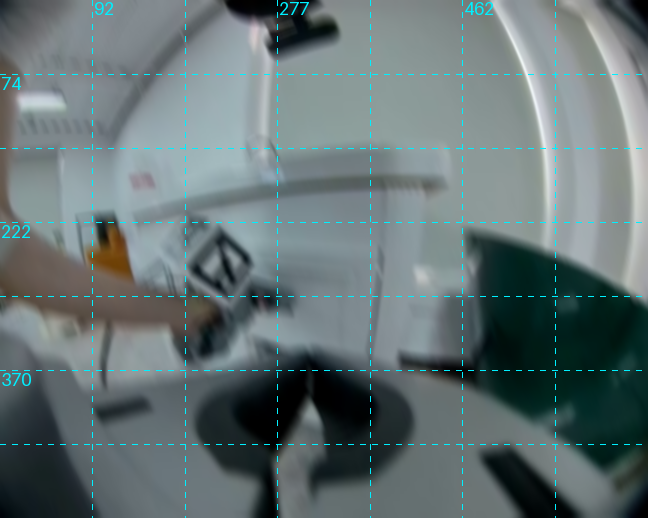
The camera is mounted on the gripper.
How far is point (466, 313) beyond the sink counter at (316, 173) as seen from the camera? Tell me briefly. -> The extra depth of point (466, 313) over the sink counter at (316, 173) is 41.9 centimeters.
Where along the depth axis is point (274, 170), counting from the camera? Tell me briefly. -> Measured from the camera, point (274, 170) is 26.0 centimeters away.
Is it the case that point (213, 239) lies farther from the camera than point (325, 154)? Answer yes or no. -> No.
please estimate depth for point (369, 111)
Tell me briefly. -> Along the camera's viewing axis, point (369, 111) is 73.2 centimeters out.
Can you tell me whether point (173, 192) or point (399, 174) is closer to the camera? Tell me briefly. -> Of point (173, 192) and point (399, 174), nearest the camera position is point (399, 174).
